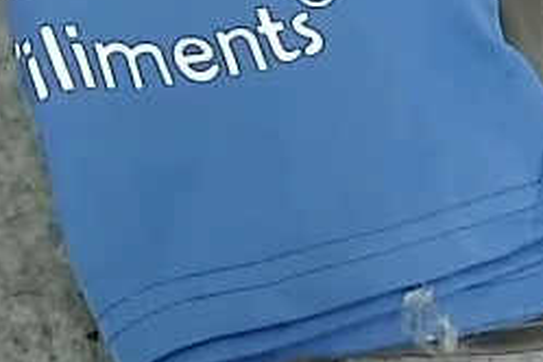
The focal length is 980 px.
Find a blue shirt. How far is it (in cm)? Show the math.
Pixel: (278, 73)
Endpoints: (35, 129), (500, 19)
Apparent size = sqrt((500 - 35)**2 + (129 - 19)**2) = 478 px
Actual size ~ 13.9 cm
Distance = focal length * actual size / apparent size = 980 * 13.9 / 478 = 28.5 cm
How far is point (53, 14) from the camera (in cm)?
25.4
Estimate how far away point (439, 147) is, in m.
0.280
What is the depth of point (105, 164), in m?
0.242
